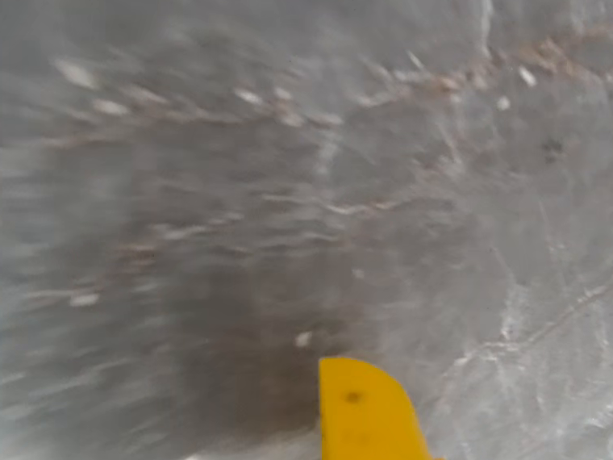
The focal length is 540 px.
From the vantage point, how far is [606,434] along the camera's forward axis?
0.503ft

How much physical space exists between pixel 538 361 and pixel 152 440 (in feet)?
0.304

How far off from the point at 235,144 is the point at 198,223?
0.044 feet

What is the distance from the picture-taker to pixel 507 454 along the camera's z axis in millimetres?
139

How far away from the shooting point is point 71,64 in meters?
0.082

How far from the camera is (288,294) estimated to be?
10.3 centimetres

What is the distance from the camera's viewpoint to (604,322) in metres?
0.137

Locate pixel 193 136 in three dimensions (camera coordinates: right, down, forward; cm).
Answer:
(-1.6, -1.3, 9.0)

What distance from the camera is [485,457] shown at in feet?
0.446

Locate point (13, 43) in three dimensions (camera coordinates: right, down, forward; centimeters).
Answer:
(-3.6, -2.2, 8.0)

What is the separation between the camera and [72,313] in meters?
0.092

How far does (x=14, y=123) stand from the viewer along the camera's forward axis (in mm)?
83

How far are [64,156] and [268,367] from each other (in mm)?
48

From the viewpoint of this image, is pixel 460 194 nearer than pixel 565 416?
Yes

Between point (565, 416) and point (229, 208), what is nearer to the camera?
point (229, 208)

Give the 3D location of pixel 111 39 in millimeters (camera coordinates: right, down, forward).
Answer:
(-25, -24, 83)

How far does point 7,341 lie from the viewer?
9.0 cm

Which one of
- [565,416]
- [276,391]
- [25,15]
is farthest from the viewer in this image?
[565,416]

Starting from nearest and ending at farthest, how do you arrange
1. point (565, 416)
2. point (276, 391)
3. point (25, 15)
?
point (25, 15)
point (276, 391)
point (565, 416)

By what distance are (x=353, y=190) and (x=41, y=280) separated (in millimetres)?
50

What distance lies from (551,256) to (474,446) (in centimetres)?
5.1

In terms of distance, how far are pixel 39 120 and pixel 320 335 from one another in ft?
0.184
